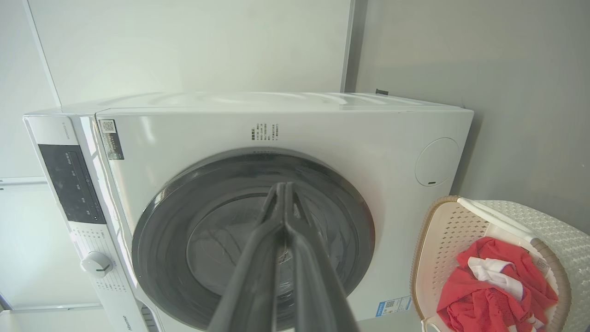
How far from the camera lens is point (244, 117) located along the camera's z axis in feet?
1.09

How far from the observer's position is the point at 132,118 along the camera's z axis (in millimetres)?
309
